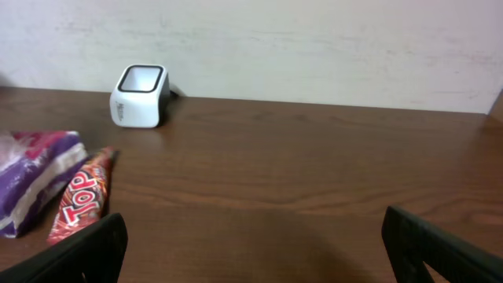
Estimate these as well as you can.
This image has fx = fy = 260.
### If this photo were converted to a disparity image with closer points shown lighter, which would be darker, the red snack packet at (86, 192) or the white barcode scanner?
the white barcode scanner

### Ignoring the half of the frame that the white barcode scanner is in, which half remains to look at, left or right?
right

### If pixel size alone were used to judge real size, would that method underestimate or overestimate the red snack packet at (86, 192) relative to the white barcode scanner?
overestimate

